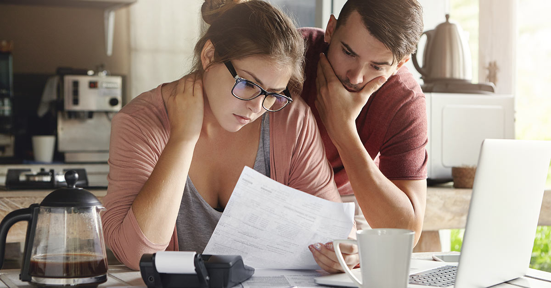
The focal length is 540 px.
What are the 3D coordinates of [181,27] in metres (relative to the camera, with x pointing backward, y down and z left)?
(-4.06, -0.88, 0.70)

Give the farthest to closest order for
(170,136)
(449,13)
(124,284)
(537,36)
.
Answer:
(537,36) > (449,13) > (170,136) > (124,284)

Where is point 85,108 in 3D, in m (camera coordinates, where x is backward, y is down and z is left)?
(-3.24, -0.21, 1.14)

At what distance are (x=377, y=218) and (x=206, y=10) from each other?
0.65 m

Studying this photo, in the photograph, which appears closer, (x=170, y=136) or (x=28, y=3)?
(x=170, y=136)

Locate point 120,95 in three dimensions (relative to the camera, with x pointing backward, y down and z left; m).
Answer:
(-3.33, -0.30, 0.96)

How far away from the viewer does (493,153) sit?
0.77 meters

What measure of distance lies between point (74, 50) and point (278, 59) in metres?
3.22

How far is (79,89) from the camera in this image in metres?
3.22

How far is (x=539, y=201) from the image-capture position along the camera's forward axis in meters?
0.92

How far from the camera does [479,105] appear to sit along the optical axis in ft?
7.30

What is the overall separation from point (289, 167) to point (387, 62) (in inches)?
13.3

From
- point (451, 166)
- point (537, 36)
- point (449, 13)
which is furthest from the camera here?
point (537, 36)

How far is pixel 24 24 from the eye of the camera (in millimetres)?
3838

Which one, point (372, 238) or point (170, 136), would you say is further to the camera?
point (170, 136)

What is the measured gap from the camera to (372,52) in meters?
1.25

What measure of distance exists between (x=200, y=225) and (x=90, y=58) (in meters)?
3.12

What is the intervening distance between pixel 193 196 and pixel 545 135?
3343mm

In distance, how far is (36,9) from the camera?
3875mm

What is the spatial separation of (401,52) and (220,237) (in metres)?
0.59

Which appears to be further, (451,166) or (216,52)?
(451,166)

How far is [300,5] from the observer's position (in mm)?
3145

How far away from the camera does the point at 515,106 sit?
90.7 inches
